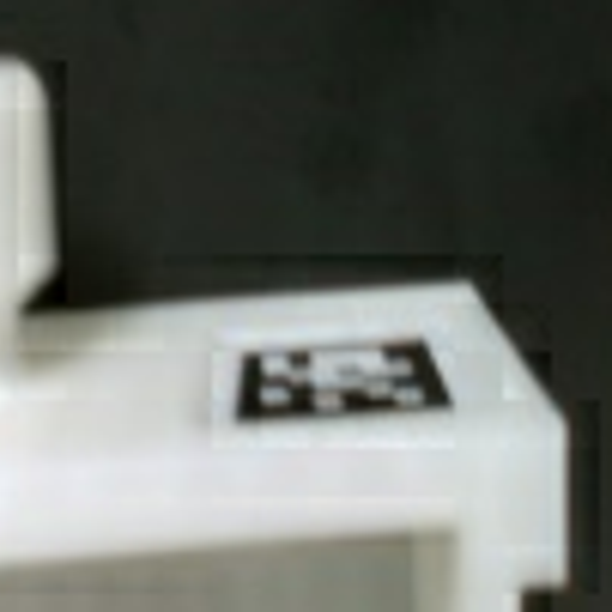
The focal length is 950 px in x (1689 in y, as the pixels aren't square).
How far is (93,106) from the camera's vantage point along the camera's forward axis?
4.78 inches

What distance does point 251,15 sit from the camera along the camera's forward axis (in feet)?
0.394

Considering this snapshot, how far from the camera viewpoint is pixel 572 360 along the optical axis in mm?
127

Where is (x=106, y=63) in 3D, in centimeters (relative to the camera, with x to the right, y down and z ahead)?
(-2.5, -1.7, 12.1)

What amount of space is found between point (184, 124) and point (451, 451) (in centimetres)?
5.1

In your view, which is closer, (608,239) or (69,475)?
(69,475)

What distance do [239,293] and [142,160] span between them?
1.6cm

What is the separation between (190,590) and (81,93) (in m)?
0.040

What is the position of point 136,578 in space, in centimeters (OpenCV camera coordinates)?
(-2.3, 2.1, 13.0)

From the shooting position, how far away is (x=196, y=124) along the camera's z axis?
0.122 m

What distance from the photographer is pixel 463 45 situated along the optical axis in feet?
0.397

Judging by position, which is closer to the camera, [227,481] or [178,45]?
[227,481]

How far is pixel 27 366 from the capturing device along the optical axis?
0.353 feet

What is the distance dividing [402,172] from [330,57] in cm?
1.3

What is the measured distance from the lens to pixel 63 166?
0.123 m

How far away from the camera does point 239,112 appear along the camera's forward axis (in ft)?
0.399

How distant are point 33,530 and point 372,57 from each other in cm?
5.6

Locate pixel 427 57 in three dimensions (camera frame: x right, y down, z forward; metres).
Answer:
(0.015, -0.018, 0.121)

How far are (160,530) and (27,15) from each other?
52mm

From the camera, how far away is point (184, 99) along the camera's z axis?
12.1 centimetres
